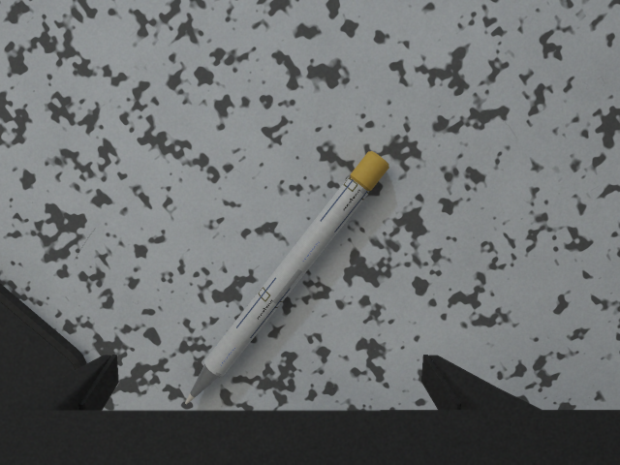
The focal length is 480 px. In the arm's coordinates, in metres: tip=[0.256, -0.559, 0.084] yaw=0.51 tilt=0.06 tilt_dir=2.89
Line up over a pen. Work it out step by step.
Pen: pixel (292, 269)
Going straight down, the gripper lands at: (276, 301)
Offset right in the picture ≈ 0.006 m
Offset up in the picture ≈ 0.013 m
Picture right, in the arm's axes = (cos(yaw), sin(yaw)) = (cos(0.51), sin(0.51)) = (0.873, 0.488)
Picture up, in the arm's axes = (-sin(yaw), cos(yaw)) = (-0.488, 0.873)
Move = offset right · picture right + offset up · picture up = 0.006 · (0.873, 0.488) + 0.013 · (-0.488, 0.873) = (-0.001, 0.014) m
New position = tip + move = (0.256, -0.559) + (-0.001, 0.014) = (0.255, -0.545) m
Distance to move = √((-0.001)² + 0.014²) = 0.014 m
Lined up to begin with (within 0.02 m)? 0.014 < 0.02, so yes
